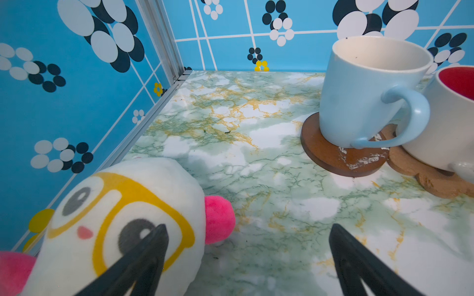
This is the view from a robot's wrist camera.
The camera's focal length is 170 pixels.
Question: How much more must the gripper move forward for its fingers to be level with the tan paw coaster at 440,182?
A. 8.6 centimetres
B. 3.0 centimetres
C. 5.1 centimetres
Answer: A

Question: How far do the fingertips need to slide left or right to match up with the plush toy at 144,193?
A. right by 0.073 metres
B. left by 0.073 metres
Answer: B

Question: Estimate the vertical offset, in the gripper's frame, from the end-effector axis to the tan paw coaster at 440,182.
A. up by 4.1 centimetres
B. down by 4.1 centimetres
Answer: B

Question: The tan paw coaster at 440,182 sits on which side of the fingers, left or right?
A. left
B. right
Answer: B

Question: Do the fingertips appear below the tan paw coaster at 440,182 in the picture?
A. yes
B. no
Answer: A

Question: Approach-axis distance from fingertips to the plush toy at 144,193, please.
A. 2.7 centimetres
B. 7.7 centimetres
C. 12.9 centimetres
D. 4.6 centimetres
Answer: A

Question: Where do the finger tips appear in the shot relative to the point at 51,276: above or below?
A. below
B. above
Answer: B

